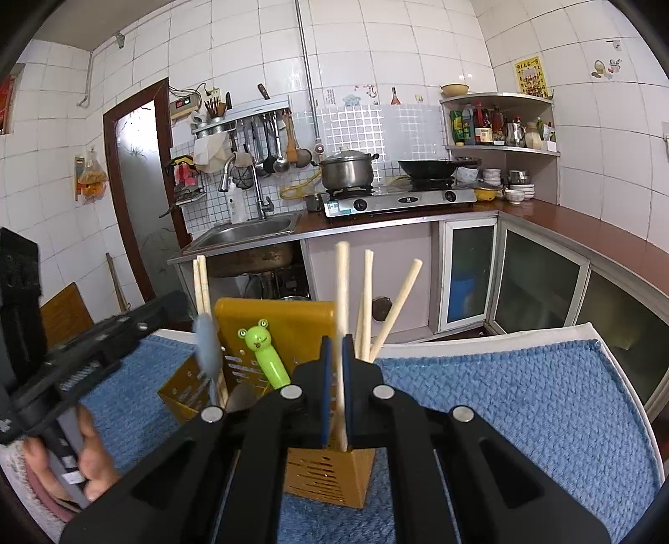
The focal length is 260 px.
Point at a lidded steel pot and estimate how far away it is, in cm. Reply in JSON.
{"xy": [346, 169], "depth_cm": 106.1}
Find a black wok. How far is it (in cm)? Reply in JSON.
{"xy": [435, 167], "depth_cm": 105.3}
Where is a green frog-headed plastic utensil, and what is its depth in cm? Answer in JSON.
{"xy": [263, 351], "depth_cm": 16.9}
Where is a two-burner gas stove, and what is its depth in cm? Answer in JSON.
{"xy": [401, 201], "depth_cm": 102.5}
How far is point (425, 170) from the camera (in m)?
1.089
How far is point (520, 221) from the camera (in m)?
0.846
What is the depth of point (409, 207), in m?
1.044
